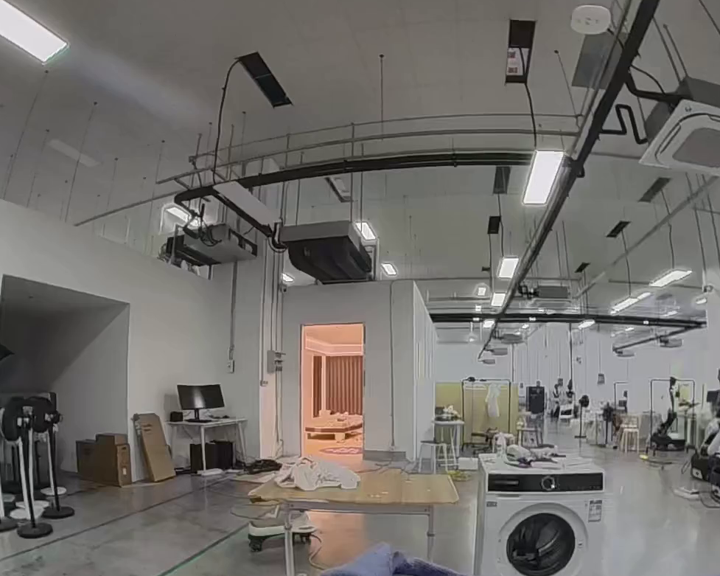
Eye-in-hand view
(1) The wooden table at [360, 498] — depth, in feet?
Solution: 5.7
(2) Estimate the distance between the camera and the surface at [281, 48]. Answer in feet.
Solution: 16.0
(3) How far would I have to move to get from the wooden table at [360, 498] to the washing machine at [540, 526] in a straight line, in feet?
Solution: 3.0
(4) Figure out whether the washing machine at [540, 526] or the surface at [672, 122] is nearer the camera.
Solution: washing machine at [540, 526]
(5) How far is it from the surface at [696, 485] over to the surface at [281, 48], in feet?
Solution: 25.4
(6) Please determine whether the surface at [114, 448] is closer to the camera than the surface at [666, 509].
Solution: No
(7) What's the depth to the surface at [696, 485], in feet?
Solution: 12.6
